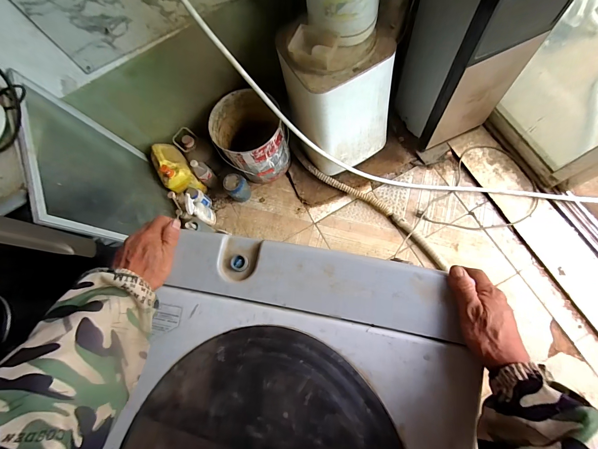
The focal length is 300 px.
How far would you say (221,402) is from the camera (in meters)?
0.40

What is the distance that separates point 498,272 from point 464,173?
45.1 centimetres

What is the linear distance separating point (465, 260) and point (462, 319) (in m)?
1.02

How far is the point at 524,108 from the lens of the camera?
1266mm

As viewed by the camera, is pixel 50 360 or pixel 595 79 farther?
pixel 595 79

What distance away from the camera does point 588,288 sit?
1189 mm

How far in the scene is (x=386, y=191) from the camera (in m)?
1.36

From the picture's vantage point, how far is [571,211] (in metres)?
1.27

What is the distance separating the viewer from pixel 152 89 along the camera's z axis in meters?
1.08

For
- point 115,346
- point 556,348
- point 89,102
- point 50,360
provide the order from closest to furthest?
1. point 50,360
2. point 115,346
3. point 89,102
4. point 556,348

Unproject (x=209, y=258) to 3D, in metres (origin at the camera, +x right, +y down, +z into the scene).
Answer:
(-0.133, 0.051, 0.446)

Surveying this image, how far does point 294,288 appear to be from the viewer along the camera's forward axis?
1.378ft

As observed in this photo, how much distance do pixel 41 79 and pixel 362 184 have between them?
1.17 metres

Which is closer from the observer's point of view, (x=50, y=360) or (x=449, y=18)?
(x=50, y=360)

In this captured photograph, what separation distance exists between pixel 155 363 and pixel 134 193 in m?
0.88

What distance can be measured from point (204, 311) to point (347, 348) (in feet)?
0.69

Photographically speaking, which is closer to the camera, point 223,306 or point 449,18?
point 223,306

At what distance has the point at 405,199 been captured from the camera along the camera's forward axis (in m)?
1.34

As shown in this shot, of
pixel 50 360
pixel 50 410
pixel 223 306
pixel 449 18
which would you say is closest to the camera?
pixel 50 410

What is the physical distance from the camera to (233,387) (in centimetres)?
40.1

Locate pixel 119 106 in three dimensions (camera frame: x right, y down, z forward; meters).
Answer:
(-0.637, -0.419, 1.061)

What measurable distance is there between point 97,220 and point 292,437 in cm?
77.8

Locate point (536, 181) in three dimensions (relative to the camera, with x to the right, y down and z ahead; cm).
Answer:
(103.5, -18.9, 130.0)
